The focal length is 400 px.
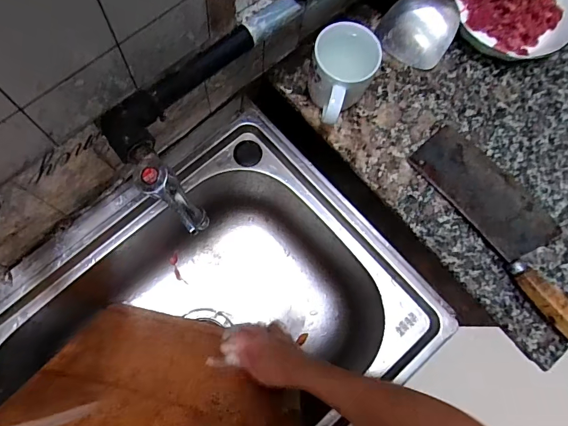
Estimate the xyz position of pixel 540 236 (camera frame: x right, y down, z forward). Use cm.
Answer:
(30.3, 2.8, 50.6)

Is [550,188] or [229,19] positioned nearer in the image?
[229,19]

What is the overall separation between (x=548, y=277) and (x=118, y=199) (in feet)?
1.722

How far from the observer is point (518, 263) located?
48.4cm

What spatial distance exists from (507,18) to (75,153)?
0.566 meters

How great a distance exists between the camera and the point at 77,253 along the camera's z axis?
468 mm

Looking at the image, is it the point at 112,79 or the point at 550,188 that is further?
the point at 550,188

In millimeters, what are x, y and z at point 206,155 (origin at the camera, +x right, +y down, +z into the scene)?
(-102, -74, 514)

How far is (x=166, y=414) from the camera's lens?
0.405m

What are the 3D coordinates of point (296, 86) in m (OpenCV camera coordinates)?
(0.015, -0.168, 0.538)

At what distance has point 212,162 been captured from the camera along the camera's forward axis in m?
0.518

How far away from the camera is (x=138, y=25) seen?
31.7 centimetres

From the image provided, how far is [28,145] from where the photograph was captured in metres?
0.326

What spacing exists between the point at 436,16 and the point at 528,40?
0.129m

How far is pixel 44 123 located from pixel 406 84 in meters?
0.443

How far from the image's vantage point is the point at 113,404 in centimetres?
39.6

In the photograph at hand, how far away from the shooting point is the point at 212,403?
43.8cm

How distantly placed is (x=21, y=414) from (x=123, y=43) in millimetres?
345

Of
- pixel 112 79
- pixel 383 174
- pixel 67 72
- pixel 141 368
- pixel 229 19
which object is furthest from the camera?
pixel 383 174

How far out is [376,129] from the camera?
0.533 m

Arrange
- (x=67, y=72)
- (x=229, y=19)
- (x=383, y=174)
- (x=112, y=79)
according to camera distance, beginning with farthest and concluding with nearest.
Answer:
(x=383, y=174), (x=229, y=19), (x=112, y=79), (x=67, y=72)

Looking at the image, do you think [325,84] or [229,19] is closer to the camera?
[229,19]

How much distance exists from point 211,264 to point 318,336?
205mm
